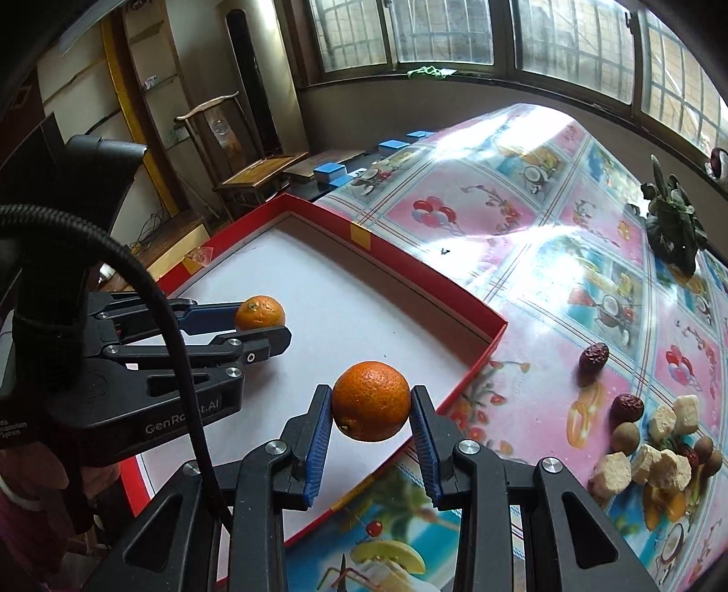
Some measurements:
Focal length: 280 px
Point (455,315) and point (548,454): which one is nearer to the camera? point (548,454)
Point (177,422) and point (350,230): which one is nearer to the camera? point (177,422)
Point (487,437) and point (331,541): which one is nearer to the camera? point (331,541)
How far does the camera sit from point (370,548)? 11.4 centimeters
